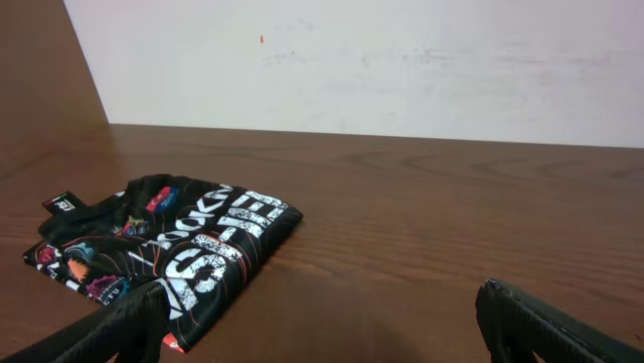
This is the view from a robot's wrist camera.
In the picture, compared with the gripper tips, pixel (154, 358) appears lower.
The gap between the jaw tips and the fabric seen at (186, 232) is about 268 millimeters.
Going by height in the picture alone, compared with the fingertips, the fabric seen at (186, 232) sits higher.
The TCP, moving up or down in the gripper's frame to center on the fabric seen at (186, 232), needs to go 116 millimeters down.
